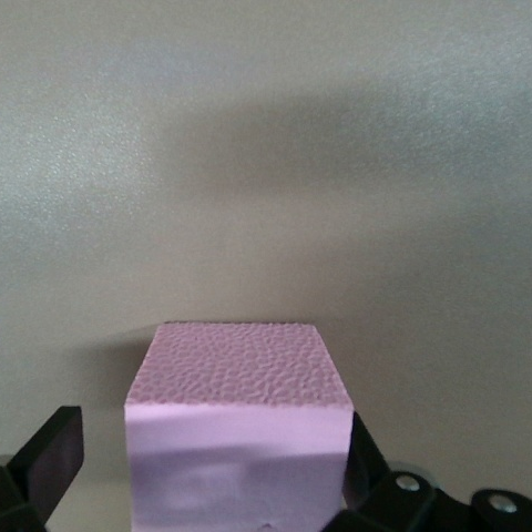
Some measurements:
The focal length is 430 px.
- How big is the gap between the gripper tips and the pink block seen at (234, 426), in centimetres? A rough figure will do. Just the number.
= 6
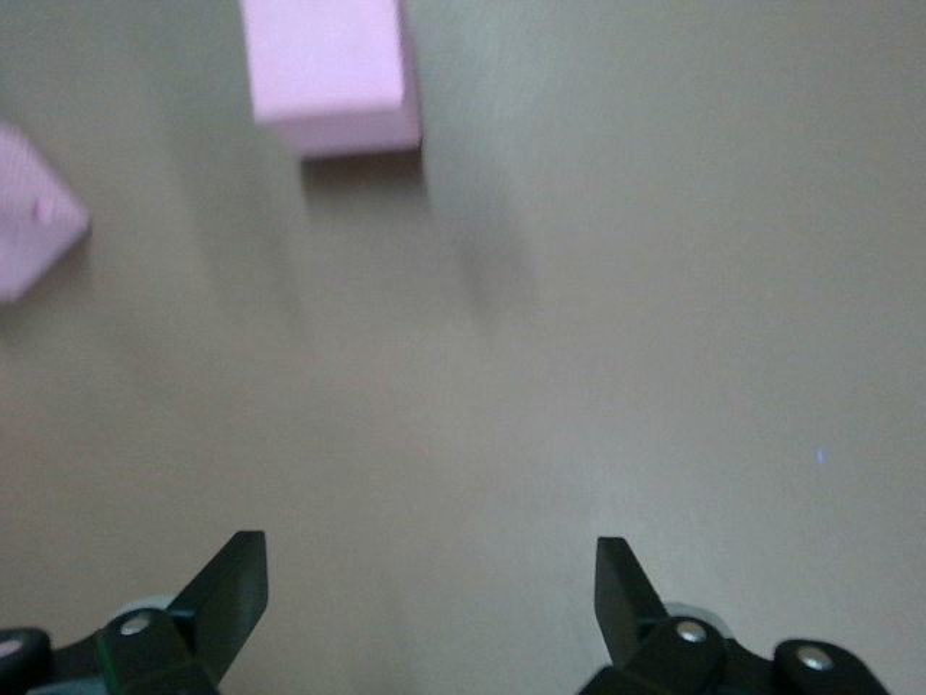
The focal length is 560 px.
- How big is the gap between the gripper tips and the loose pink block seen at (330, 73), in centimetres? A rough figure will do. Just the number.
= 19
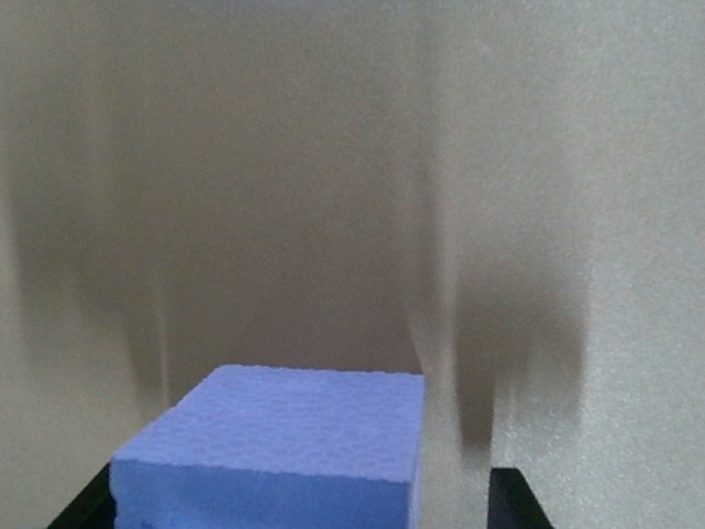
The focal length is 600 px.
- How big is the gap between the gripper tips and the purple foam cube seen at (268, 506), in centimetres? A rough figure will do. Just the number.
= 6
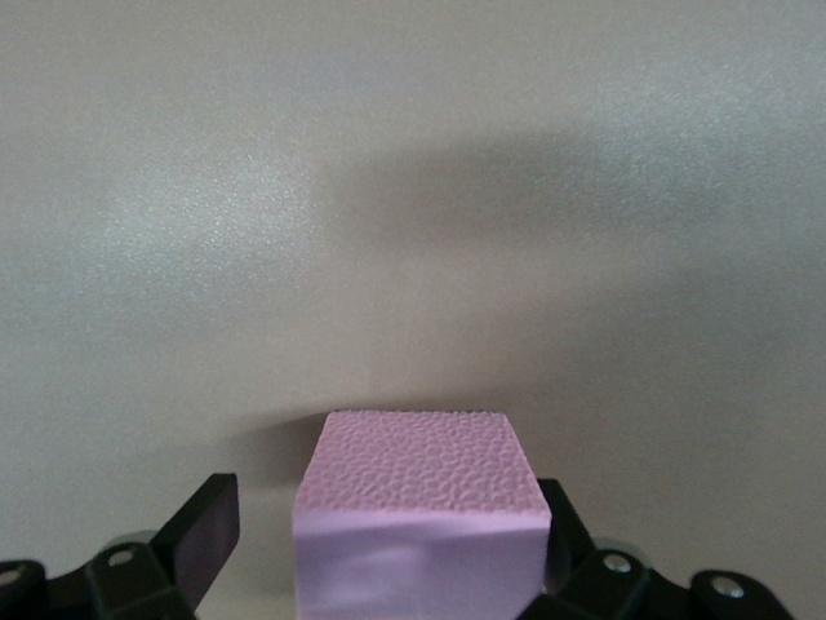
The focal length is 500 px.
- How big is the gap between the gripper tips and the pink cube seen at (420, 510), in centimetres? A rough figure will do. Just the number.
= 5
